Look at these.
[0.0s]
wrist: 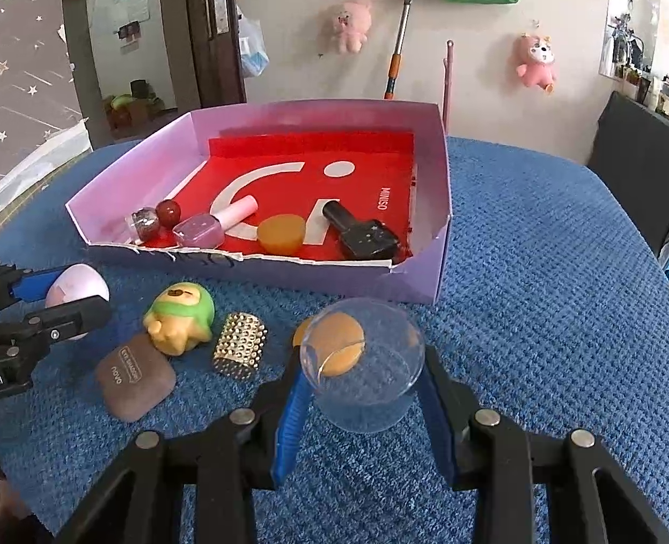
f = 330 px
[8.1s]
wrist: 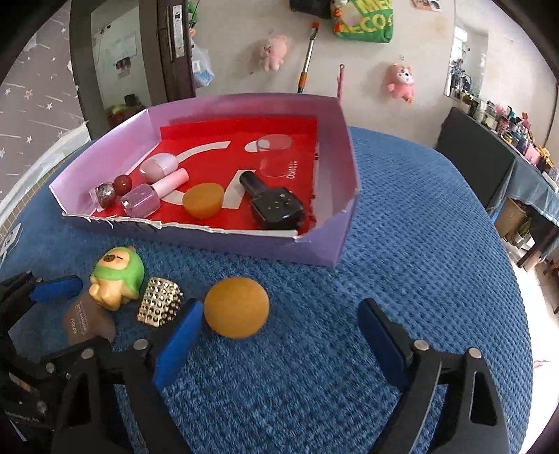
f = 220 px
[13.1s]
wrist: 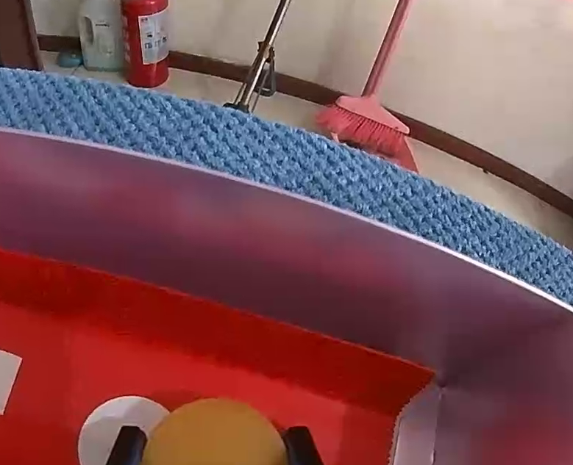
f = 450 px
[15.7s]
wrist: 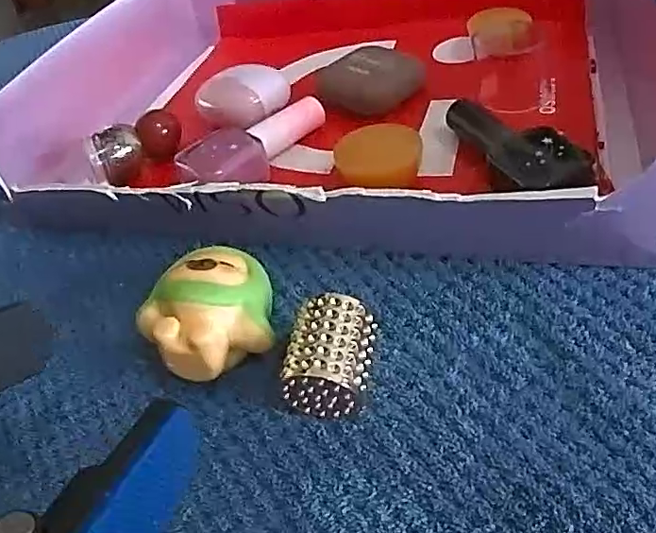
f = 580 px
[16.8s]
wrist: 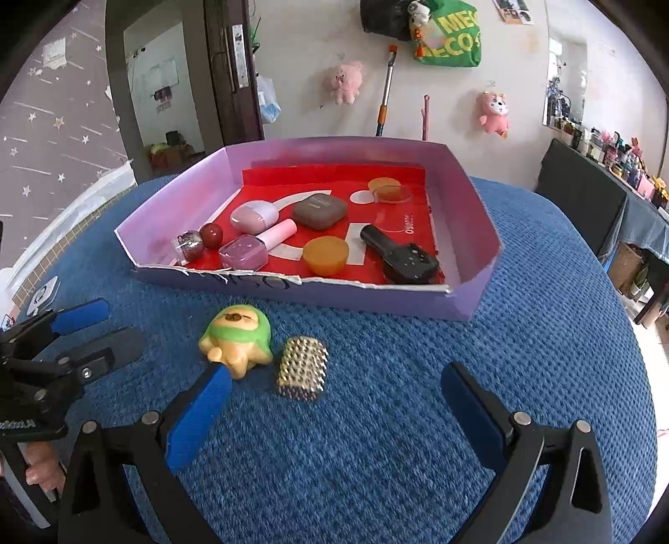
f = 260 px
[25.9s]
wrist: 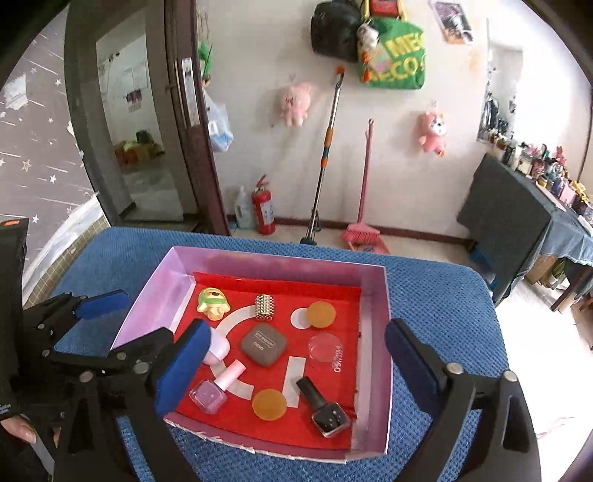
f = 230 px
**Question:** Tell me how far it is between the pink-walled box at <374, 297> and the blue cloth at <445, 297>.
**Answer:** 5.7 in

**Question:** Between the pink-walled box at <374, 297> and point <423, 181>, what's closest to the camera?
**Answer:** the pink-walled box at <374, 297>

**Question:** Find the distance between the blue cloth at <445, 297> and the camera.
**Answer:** 12.4 in

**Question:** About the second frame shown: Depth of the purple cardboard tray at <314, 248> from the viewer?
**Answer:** 5.0 in

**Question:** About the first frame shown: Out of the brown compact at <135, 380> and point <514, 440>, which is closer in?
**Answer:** point <514, 440>

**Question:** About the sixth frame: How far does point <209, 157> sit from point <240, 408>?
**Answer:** 28.8 in

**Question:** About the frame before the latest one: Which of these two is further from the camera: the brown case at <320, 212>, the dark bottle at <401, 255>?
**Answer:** the brown case

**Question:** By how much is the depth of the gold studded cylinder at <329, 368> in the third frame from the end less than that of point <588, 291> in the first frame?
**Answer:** 1.3 in

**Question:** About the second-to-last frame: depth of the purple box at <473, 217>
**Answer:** 6.6 in

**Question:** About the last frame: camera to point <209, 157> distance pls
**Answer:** 26.7 in

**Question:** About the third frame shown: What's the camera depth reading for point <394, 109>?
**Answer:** 51.9 in

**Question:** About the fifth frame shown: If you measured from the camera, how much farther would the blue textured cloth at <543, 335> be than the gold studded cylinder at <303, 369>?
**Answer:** 0.8 in

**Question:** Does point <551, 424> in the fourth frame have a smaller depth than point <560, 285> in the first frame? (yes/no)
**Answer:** yes

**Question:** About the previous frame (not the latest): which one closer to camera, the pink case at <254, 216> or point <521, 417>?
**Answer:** point <521, 417>

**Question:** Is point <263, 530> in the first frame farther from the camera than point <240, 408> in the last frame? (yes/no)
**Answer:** no

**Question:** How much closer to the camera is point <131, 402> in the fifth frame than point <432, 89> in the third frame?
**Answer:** 42.7 in

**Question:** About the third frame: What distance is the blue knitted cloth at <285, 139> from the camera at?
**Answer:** 7.8 in

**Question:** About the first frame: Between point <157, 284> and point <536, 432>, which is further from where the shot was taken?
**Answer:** point <157, 284>

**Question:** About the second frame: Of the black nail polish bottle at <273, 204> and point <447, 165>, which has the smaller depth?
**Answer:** the black nail polish bottle at <273, 204>

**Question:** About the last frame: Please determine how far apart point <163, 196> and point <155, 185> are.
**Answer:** 20.0 in

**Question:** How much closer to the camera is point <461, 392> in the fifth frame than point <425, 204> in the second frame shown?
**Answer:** 4.4 in

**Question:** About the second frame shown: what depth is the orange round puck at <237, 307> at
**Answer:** 4.4 in

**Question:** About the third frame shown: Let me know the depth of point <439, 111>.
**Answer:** 50.2 in

